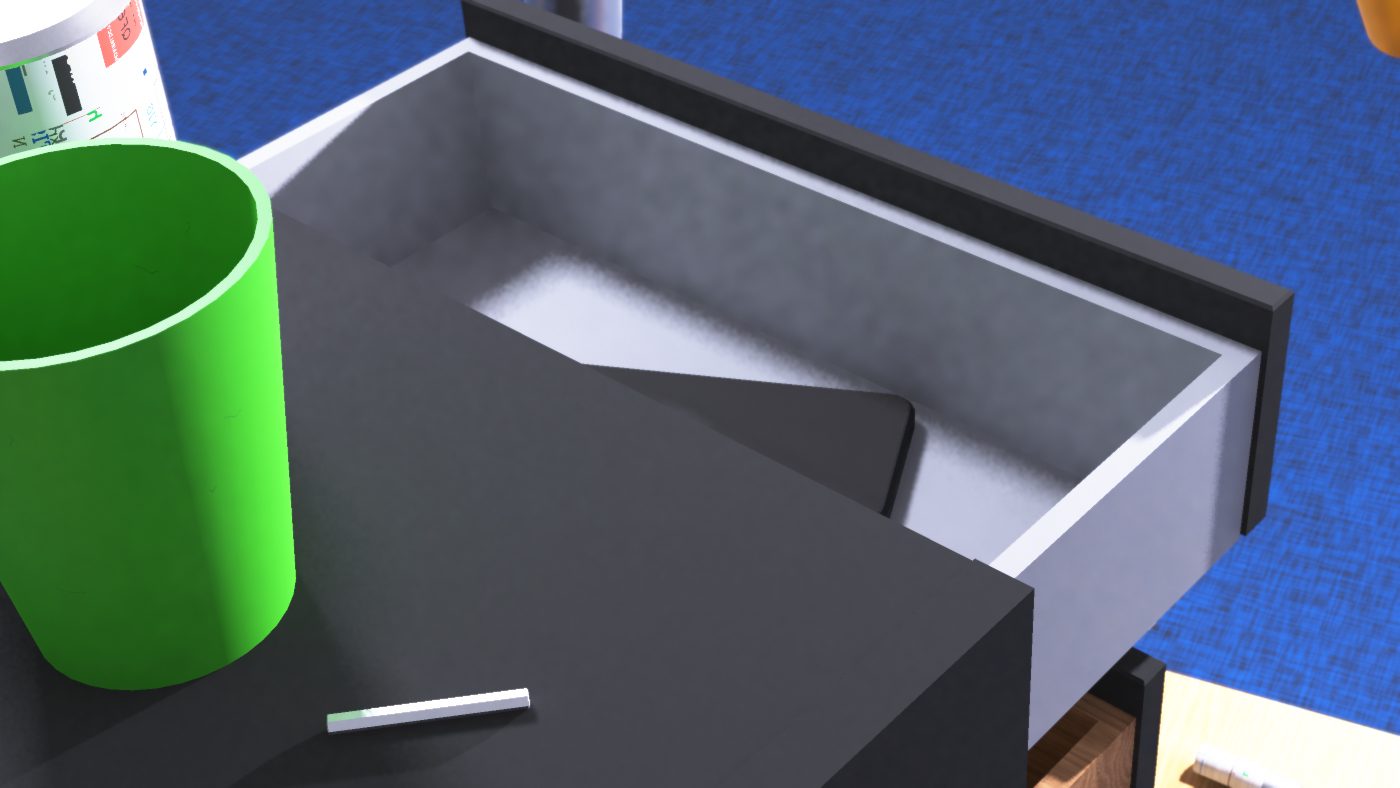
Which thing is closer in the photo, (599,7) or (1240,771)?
(599,7)

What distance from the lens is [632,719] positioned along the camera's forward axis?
17.81 inches

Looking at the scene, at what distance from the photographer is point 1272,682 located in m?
2.117

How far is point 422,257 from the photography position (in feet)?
2.603

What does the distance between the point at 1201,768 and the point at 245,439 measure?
669 millimetres

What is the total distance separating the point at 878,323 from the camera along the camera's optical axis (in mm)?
695

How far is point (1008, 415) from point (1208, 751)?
0.389 meters

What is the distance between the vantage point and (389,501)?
51.7 cm

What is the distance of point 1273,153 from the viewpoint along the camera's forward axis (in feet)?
9.580

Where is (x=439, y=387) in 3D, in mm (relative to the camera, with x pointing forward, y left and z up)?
(553, 69, 2)

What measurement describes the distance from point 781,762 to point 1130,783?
0.804 ft

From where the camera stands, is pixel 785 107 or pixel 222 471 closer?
pixel 222 471

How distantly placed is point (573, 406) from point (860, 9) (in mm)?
2886

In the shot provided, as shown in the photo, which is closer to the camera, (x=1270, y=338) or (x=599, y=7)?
(x=1270, y=338)

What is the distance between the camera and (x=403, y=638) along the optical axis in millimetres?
477

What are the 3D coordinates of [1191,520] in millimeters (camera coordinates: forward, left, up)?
(607, -143, -37)

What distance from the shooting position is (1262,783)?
38.64 inches
